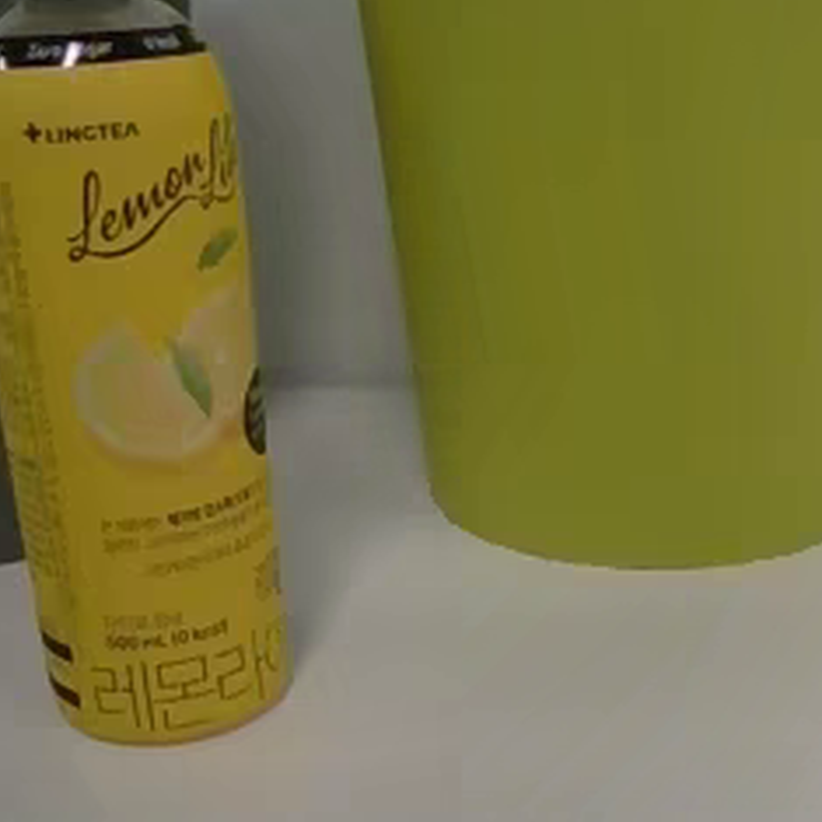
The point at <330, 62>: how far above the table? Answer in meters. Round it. 0.14 metres
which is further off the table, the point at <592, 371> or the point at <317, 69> the point at <317, 69>
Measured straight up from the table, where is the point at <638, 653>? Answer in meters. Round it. 0.00 metres
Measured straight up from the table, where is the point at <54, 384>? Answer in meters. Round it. 0.10 metres
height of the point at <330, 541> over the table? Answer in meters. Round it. 0.00 metres
